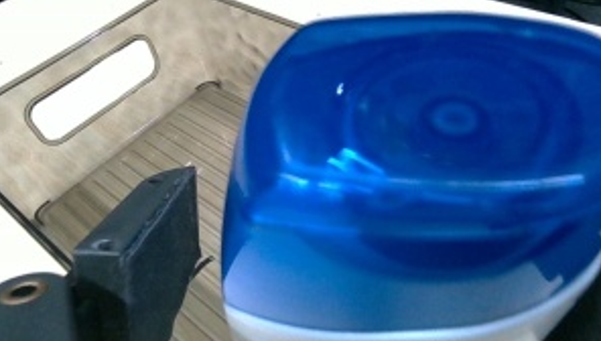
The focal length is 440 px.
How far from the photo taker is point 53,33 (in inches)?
15.60

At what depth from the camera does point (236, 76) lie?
1.000ft

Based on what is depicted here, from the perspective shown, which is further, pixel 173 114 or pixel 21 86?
pixel 173 114

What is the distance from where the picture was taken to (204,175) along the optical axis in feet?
0.879

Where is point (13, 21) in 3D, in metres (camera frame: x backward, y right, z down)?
(-0.418, -0.276, -0.144)

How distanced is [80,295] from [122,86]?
29.9 centimetres

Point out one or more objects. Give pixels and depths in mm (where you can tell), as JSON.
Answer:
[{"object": "bin", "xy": [74, 137], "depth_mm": 260}, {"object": "bottle", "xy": [439, 193]}]

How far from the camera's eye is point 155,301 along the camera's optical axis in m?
0.075

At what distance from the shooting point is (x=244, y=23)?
0.262m

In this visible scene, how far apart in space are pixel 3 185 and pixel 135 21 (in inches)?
4.61

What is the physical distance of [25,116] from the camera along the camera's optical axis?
0.232 metres

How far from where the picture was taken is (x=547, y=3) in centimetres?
125.0

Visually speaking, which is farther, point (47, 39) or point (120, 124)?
point (47, 39)

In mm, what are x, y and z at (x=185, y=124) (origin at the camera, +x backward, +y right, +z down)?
(-298, -78, -31)

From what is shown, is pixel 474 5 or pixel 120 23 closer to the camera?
pixel 120 23

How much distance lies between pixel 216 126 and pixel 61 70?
96 millimetres

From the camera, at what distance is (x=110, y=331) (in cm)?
6.8

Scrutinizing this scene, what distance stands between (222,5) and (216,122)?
0.076 metres
